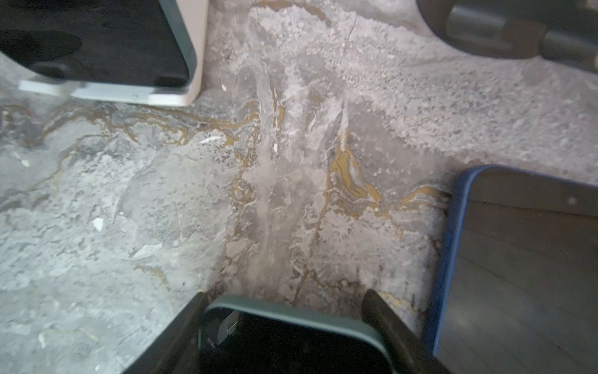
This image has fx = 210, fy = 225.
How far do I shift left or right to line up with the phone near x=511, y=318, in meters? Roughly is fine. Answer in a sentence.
The lateral shift required before the jaws line up with the phone near x=511, y=318 is 0.10 meters right.
